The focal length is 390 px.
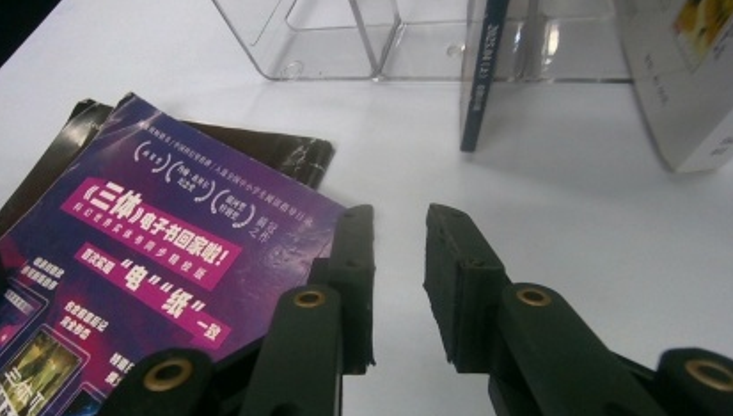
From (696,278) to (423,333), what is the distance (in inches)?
3.77

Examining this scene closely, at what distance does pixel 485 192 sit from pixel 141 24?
0.343m

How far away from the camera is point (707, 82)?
0.413 ft

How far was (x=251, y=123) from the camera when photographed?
233 millimetres

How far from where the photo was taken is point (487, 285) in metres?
0.074

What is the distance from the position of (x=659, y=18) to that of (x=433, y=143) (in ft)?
0.326

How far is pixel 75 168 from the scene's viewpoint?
0.765 feet

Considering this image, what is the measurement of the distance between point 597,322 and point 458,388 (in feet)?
0.175

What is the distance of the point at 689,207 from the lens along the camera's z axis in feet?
0.469

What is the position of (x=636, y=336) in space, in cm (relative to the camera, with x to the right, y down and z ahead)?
(9.0, 4.3, 12.8)

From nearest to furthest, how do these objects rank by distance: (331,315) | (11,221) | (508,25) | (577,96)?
(331,315)
(577,96)
(508,25)
(11,221)

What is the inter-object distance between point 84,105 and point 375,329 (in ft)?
0.877

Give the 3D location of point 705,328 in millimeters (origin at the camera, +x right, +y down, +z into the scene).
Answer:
(110, 39, 124)

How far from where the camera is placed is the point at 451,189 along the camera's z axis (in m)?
0.174

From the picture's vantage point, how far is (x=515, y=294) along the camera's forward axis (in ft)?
0.233

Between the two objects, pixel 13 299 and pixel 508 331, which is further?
pixel 13 299

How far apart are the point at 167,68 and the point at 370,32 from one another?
0.585ft

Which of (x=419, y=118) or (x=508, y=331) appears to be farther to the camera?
(x=419, y=118)

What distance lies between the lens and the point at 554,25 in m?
0.200

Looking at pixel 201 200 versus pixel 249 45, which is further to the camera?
pixel 249 45

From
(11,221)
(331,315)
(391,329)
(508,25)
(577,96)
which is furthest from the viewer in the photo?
(11,221)

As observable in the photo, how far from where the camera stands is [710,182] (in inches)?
5.71

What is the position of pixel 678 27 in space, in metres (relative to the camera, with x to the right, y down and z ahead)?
(0.112, -0.065, 0.139)
